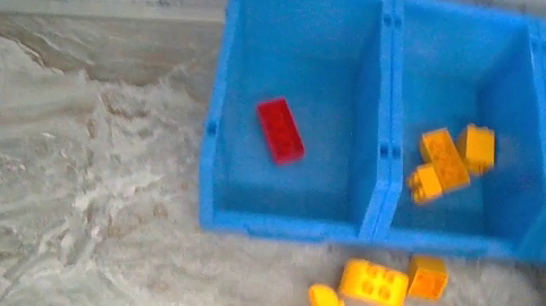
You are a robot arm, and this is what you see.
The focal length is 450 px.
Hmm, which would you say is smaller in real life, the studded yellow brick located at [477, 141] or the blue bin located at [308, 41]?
studded yellow brick
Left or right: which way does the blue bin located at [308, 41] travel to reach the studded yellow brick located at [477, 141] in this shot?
right
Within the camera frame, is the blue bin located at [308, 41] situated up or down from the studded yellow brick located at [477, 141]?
up
